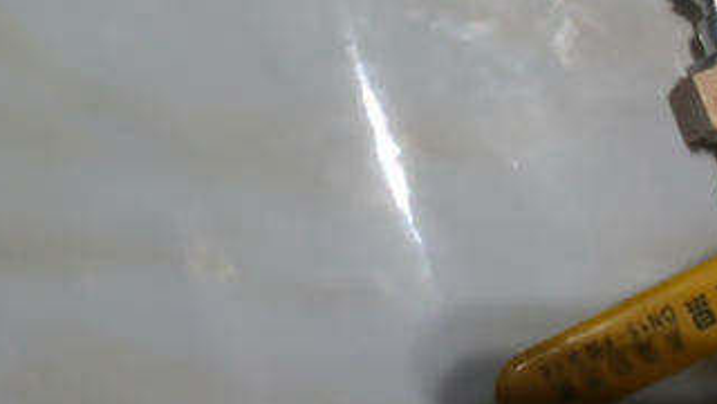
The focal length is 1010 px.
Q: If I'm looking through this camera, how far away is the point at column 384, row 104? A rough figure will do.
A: It's 11 in away.
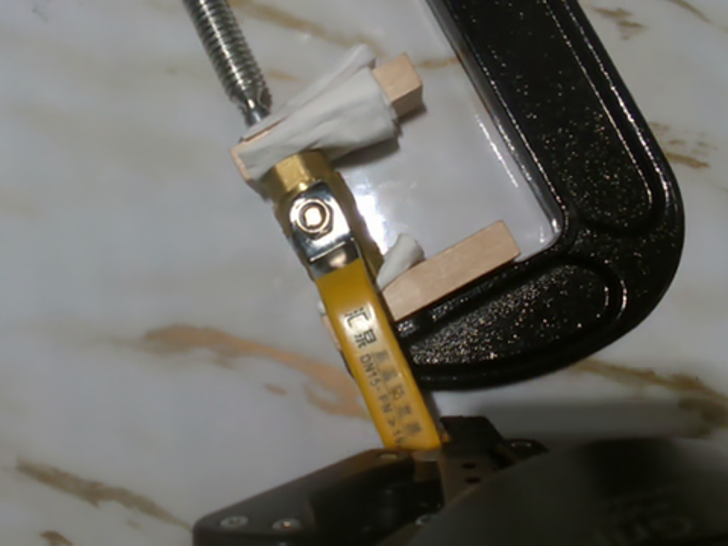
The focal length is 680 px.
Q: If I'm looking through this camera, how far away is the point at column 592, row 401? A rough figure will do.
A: It's 11 in away.
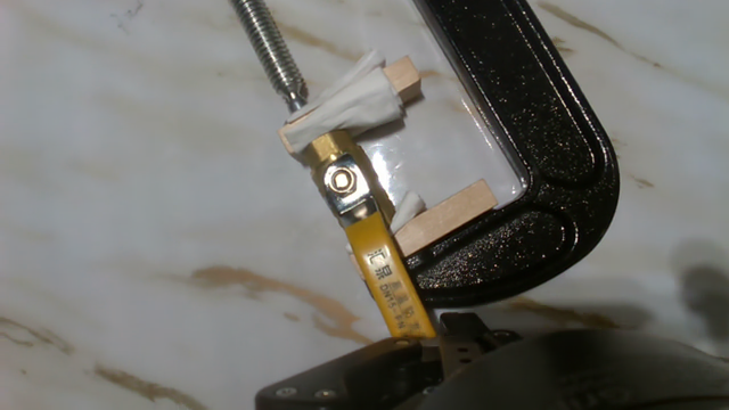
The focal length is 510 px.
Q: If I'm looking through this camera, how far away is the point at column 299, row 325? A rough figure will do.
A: It's 11 in away.
